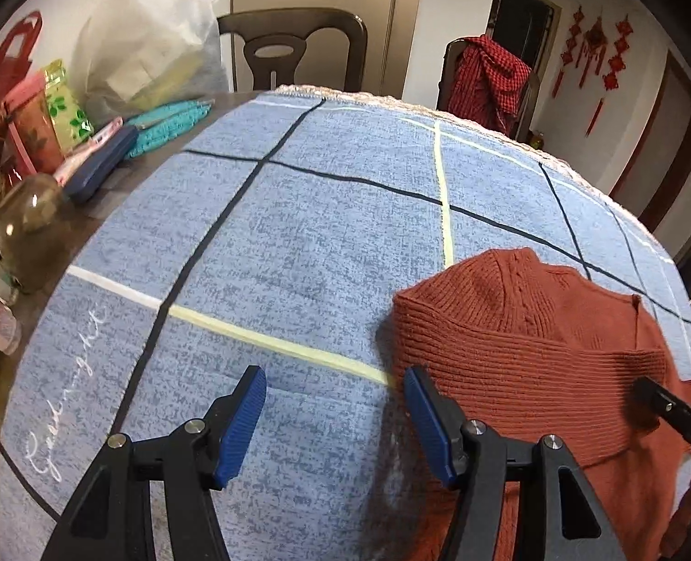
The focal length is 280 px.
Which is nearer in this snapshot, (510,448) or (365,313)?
(510,448)

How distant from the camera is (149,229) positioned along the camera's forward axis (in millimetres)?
165

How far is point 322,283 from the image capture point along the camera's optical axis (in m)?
0.156

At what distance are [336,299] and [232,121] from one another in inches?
10.44

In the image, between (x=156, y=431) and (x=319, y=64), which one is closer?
(x=156, y=431)

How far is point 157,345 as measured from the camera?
12.1 centimetres

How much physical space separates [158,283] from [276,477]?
0.125 meters

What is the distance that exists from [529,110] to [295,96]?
3.227 ft

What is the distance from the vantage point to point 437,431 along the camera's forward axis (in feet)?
0.242

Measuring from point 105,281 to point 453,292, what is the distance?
22.0 centimetres

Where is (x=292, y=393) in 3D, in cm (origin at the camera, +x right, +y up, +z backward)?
(-2.3, -5.1, -11.8)

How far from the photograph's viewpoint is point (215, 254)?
0.159 metres

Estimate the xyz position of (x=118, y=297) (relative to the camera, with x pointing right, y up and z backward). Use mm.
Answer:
(-138, -8, -131)

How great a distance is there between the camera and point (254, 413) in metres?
0.096

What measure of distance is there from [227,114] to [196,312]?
0.279 meters

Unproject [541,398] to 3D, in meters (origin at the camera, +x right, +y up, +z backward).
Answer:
(0.106, -0.061, -0.115)

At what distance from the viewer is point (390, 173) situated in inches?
9.34

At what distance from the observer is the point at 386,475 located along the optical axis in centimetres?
10.0

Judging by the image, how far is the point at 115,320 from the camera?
12.3 cm

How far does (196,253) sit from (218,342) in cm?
6.4

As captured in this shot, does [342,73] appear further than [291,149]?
Yes

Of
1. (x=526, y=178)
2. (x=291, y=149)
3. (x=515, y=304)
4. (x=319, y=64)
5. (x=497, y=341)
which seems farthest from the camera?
(x=319, y=64)

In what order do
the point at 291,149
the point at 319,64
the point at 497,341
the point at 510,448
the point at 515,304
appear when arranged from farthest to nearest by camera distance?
the point at 319,64
the point at 291,149
the point at 515,304
the point at 497,341
the point at 510,448
